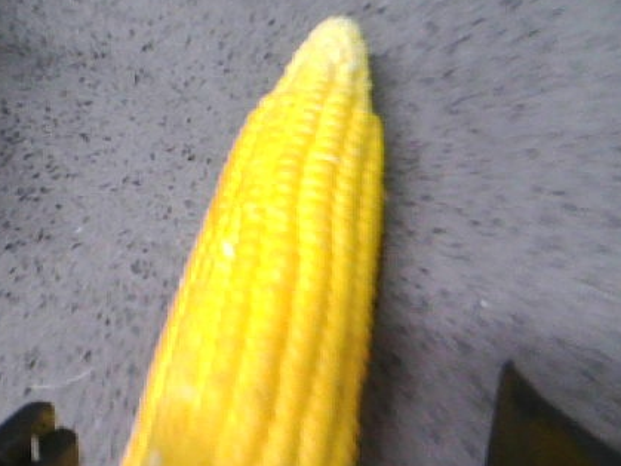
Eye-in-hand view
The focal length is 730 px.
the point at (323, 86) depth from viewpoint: 0.192m
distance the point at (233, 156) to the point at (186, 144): 0.044m
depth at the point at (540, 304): 0.198m
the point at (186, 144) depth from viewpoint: 0.230m
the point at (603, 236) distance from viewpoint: 0.204m
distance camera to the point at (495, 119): 0.222m
